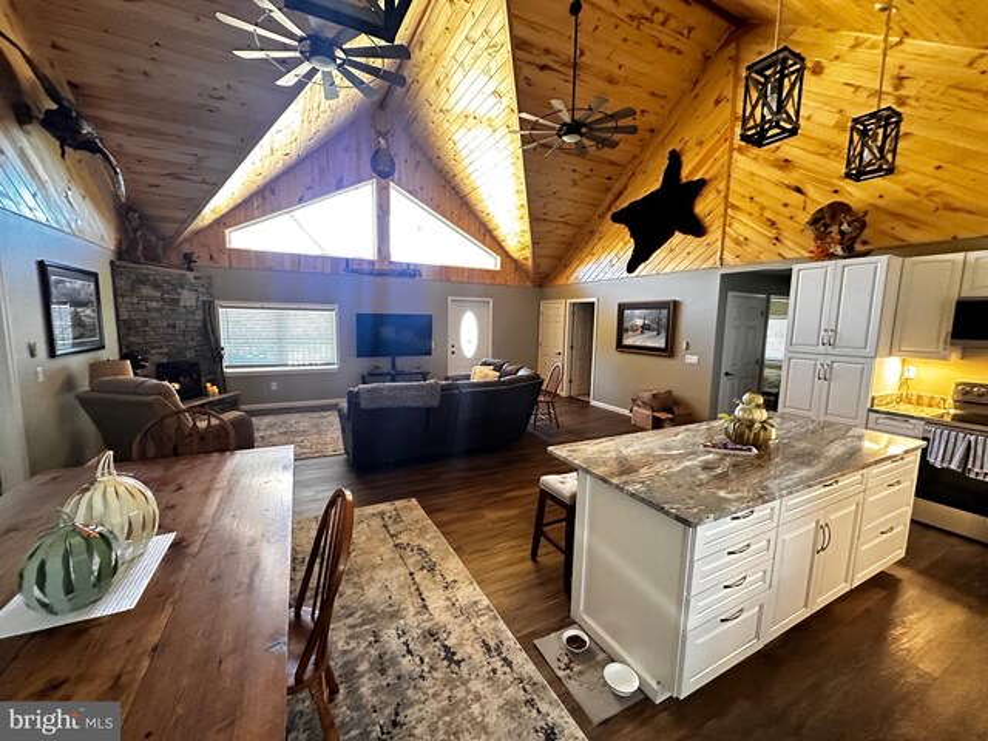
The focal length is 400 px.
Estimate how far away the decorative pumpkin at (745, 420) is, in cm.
217.4
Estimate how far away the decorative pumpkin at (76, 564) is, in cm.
93.2
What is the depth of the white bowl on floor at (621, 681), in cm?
172.3
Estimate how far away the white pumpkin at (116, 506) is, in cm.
114.4
